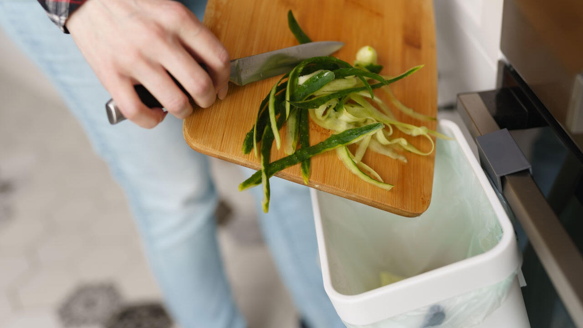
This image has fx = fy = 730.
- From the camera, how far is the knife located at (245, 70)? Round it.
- 73 cm
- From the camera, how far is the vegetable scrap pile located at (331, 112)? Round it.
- 72 cm
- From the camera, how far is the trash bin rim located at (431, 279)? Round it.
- 61 cm
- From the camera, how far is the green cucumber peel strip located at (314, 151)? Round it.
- 70 cm
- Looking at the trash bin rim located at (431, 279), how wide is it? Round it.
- 16 cm
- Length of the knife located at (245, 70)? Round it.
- 25 cm
